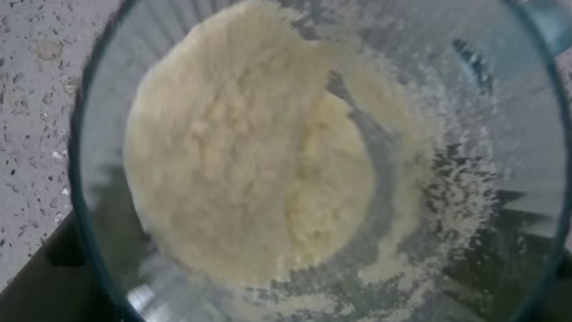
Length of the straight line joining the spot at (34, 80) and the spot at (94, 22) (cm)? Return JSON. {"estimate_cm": 3.7}
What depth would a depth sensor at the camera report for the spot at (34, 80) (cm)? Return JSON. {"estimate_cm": 16.6}
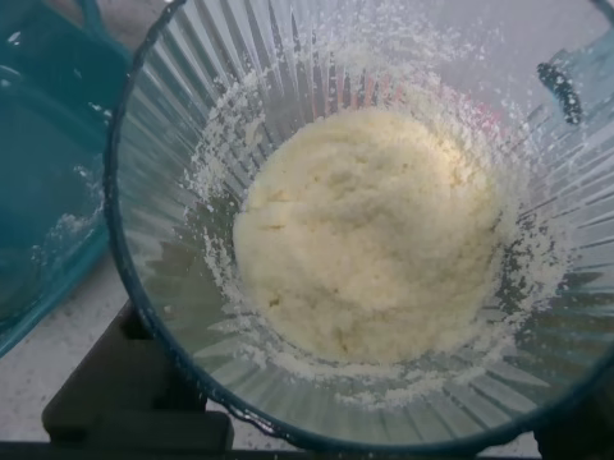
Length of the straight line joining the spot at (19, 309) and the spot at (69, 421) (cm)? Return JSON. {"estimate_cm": 23.3}
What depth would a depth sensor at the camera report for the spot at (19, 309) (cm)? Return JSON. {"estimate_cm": 25.7}
